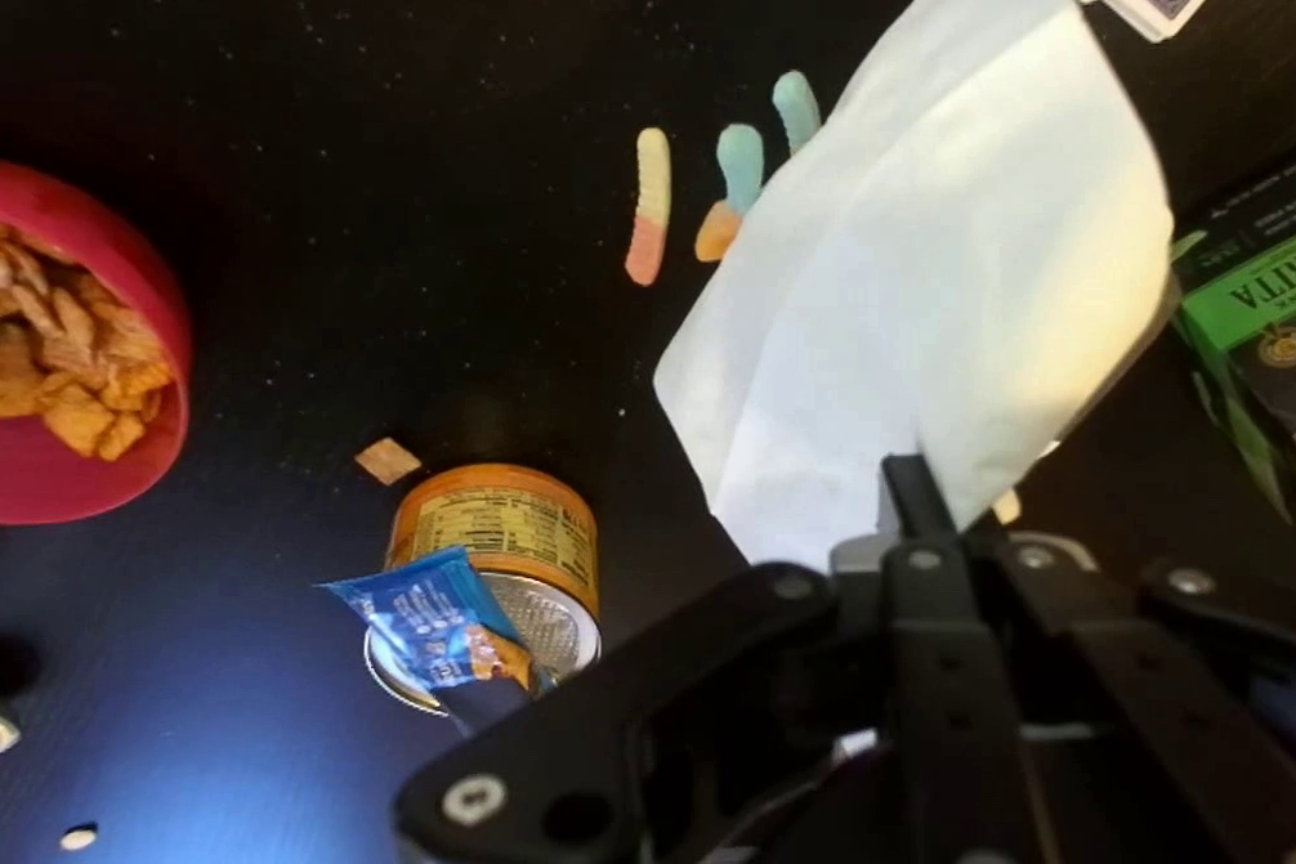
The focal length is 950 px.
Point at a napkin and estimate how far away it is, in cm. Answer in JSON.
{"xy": [935, 260], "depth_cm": 16.3}
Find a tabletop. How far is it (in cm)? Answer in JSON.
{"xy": [226, 711], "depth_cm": 45.5}
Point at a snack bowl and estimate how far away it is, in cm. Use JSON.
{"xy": [19, 486], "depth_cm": 31.2}
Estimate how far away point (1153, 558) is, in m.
0.485
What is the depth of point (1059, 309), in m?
0.155
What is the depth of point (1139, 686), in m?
0.093
